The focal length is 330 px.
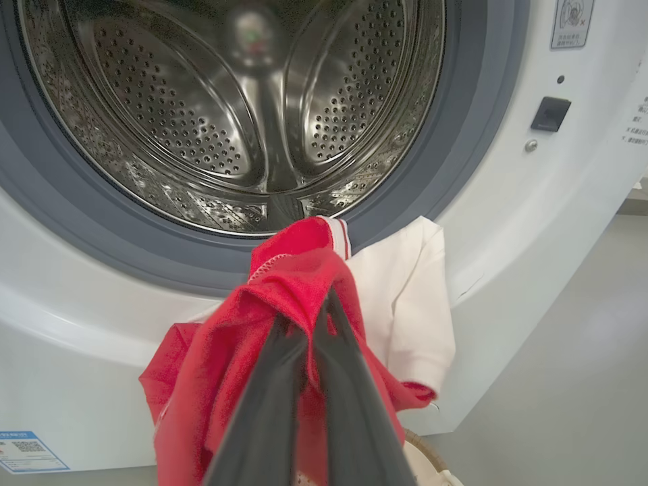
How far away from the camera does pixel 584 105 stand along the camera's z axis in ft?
0.77

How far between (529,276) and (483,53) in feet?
0.66

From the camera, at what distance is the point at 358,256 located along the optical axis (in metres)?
0.26

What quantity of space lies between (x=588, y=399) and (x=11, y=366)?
2.860 ft

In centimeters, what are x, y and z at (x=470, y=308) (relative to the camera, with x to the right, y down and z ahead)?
(14.3, 6.4, 31.7)

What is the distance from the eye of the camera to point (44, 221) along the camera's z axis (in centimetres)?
21.8

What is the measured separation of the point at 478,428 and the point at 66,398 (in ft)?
1.91

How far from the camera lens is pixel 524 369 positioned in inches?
25.42

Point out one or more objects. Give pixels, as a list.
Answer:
- drum [227, 121]

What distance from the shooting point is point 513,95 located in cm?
22.6

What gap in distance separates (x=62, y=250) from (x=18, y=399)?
0.593 ft

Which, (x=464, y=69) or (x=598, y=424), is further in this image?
(x=598, y=424)

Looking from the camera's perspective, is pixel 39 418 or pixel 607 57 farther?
pixel 39 418

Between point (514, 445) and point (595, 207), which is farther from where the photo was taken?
point (514, 445)

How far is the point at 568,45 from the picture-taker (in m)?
0.21

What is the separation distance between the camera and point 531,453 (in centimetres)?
50.4

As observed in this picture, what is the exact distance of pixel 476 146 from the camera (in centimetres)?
23.9

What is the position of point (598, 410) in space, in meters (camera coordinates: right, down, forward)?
(0.516, 0.315, 0.583)
